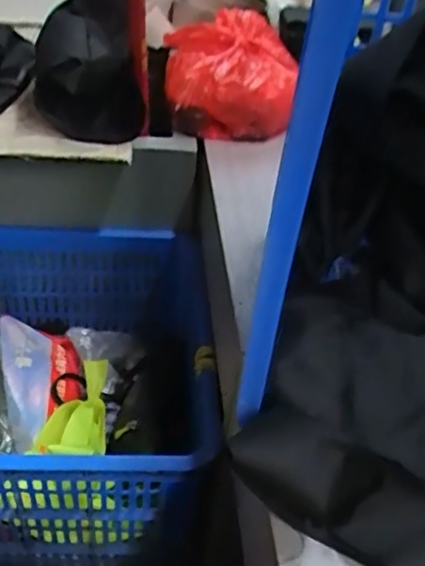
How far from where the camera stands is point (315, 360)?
479 millimetres

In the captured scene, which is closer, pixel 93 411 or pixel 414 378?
pixel 414 378

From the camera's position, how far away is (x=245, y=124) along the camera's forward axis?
0.845 meters

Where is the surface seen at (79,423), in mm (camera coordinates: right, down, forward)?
(-186, 196, 826)

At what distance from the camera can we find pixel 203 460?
613mm

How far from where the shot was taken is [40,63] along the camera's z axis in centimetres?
80.4

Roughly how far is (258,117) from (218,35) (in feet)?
0.531

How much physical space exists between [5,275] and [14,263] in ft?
0.096

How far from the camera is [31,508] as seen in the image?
666 millimetres

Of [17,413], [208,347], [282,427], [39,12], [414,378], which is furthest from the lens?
[39,12]

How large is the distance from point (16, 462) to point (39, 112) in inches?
18.29

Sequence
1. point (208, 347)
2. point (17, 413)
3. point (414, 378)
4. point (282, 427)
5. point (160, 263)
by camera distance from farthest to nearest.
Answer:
point (160, 263)
point (17, 413)
point (208, 347)
point (414, 378)
point (282, 427)

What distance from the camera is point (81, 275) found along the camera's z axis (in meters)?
0.953

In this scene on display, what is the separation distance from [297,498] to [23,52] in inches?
31.75

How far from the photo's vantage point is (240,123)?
0.824 meters

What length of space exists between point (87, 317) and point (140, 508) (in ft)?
1.303

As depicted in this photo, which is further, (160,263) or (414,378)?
(160,263)

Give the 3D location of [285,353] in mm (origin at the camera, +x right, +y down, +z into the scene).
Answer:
(57, 55, 476)

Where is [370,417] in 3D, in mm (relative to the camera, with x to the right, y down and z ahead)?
(120, 102, 461)

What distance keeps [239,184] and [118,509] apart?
41.5 cm

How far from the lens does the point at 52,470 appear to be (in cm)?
59.7

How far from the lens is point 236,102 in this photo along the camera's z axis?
32.21 inches

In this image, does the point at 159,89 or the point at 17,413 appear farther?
the point at 159,89
